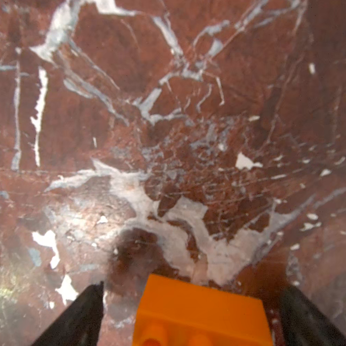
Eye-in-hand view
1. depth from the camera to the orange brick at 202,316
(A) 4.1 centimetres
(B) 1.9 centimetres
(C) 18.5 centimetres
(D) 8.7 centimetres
D
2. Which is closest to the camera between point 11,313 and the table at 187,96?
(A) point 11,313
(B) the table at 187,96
B
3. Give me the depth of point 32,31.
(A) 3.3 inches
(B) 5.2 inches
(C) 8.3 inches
A
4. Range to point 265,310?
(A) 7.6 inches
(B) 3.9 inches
B
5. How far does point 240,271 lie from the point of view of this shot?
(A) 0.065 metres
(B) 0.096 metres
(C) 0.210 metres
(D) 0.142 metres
B
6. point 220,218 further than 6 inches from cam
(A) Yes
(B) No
B
